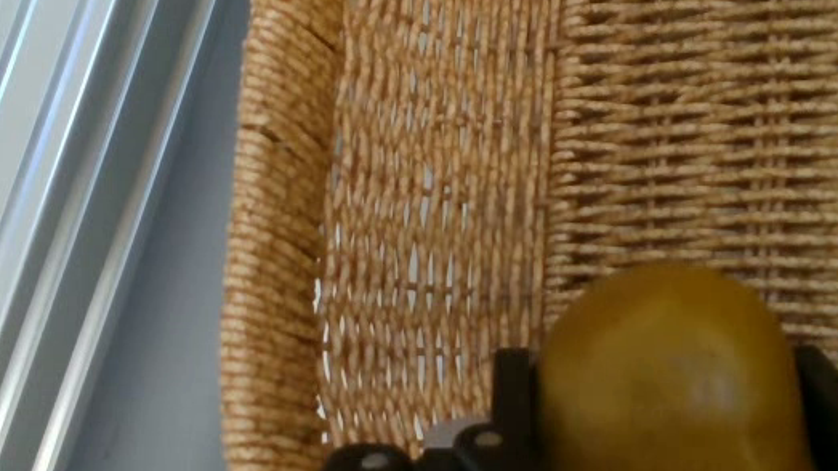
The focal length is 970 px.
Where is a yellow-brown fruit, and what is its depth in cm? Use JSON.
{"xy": [672, 401], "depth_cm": 15.1}
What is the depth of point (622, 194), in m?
0.236
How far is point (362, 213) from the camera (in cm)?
22.1
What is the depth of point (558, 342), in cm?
16.8
